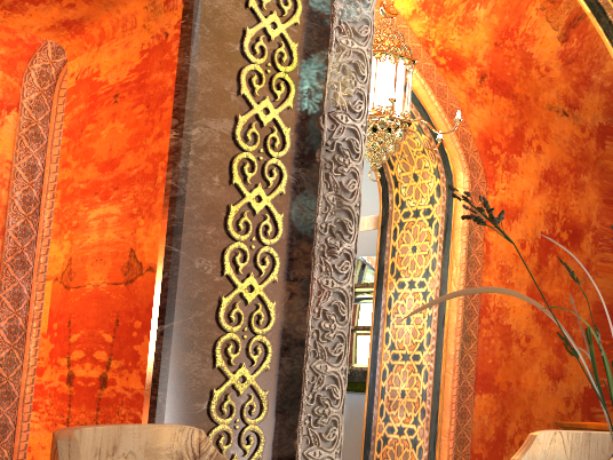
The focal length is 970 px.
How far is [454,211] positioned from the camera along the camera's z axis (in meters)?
8.84

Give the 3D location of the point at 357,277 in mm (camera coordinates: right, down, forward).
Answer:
(574, 525, 10777)

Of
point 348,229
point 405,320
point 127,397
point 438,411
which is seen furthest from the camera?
point 405,320

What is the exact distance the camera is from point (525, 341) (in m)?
9.20

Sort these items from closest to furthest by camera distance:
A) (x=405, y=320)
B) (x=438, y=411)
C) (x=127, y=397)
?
(x=127, y=397) < (x=438, y=411) < (x=405, y=320)

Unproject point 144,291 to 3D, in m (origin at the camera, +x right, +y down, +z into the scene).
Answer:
(-0.58, 0.23, 3.70)

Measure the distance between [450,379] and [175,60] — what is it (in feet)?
17.9

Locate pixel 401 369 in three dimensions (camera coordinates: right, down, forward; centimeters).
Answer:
(92, 131, 911)

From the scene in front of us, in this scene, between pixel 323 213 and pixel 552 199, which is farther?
pixel 552 199

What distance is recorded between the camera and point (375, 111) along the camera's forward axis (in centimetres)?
696

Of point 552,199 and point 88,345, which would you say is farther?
point 552,199

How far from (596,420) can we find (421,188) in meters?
3.11

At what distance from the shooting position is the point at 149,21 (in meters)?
4.00

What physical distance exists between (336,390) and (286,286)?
0.46m

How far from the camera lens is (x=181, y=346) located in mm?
3614

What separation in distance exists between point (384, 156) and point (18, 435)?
302 centimetres

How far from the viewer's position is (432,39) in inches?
345

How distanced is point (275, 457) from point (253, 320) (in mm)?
538

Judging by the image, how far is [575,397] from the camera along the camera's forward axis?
9575mm

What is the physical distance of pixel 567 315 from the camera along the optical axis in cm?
959

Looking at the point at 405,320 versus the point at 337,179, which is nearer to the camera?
the point at 337,179

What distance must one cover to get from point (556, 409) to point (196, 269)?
663 cm

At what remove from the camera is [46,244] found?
6.61 metres
